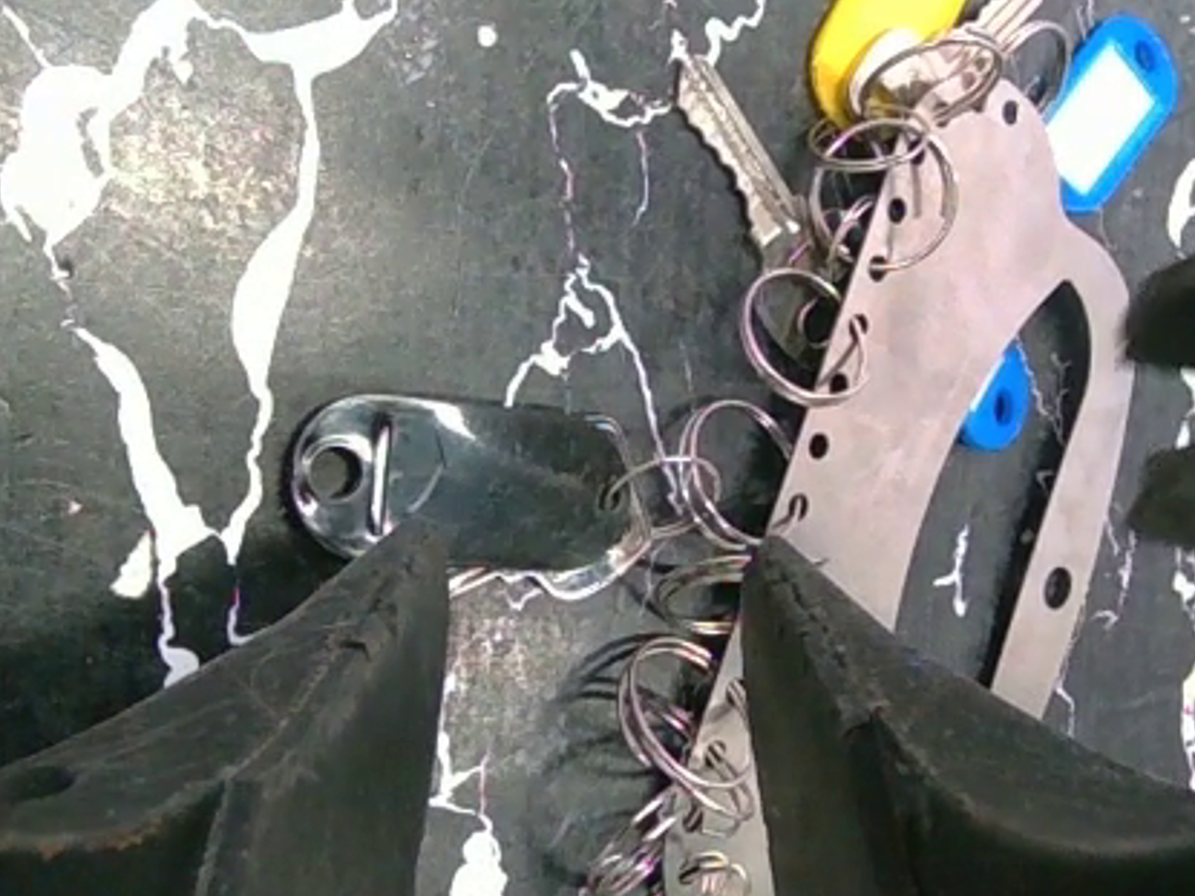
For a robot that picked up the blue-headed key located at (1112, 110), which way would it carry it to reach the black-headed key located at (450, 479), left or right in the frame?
left
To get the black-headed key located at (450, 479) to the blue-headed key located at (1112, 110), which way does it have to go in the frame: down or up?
up
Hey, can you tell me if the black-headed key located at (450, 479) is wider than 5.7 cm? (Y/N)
N
